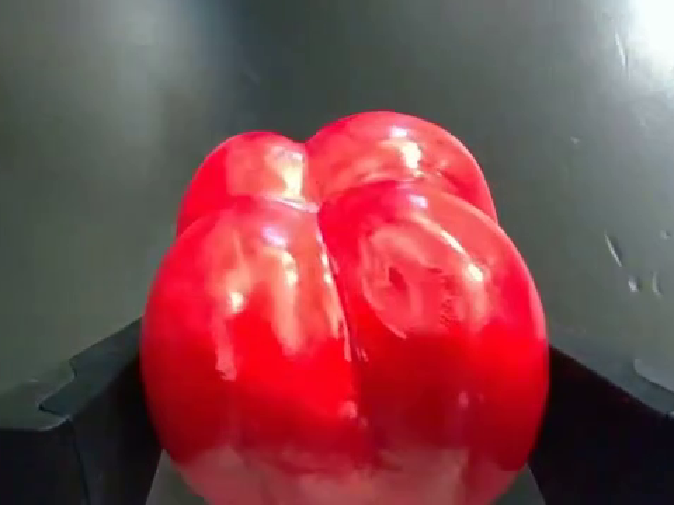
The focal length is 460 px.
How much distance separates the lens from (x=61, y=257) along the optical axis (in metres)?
0.163

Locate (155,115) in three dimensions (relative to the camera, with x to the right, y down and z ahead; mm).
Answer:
(-76, -57, 184)

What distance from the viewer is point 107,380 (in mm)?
65

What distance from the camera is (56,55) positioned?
0.195 metres

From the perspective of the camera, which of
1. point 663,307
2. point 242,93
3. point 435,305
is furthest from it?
point 242,93

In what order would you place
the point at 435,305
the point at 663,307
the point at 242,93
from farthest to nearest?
the point at 242,93
the point at 663,307
the point at 435,305

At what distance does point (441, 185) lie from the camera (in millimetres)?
90

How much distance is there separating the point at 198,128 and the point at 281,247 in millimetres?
127

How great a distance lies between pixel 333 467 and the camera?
0.076 m

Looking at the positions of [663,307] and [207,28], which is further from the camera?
[207,28]

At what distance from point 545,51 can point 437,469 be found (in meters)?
0.183

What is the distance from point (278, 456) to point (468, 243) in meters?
0.046

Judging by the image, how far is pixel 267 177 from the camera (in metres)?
0.088

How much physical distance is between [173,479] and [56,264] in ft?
0.291

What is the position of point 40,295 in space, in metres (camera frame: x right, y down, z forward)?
(-0.109, 0.016, 0.158)

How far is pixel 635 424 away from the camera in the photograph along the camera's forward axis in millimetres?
68

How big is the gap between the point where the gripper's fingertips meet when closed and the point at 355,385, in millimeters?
36

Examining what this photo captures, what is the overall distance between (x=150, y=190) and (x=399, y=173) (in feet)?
0.391

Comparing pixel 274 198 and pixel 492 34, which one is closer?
pixel 274 198

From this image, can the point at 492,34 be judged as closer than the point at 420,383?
No

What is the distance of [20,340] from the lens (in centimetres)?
15.3

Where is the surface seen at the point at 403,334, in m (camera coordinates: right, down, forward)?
(0.010, 0.013, 0.072)

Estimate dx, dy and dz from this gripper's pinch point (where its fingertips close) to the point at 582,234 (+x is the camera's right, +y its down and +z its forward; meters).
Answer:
(0.085, -0.025, 0.060)

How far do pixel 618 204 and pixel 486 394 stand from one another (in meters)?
0.134

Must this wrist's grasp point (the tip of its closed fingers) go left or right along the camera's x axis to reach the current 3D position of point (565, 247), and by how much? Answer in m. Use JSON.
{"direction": "right", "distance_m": 0.079}

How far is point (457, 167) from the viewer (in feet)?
0.305

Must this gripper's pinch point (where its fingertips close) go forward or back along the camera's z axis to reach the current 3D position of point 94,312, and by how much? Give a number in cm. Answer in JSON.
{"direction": "forward", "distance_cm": 4.7}
